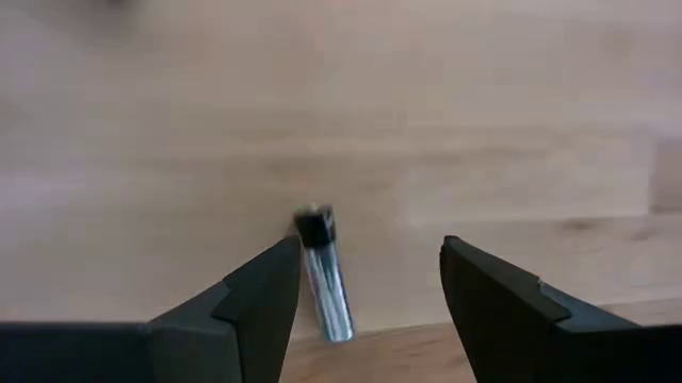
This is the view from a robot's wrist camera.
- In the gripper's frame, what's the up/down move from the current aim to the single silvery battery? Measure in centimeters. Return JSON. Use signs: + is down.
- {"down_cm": 2.2}
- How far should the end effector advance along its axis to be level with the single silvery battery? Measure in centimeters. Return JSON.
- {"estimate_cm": 1.9}
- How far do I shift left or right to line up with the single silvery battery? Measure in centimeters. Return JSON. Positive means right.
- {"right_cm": -1.8}
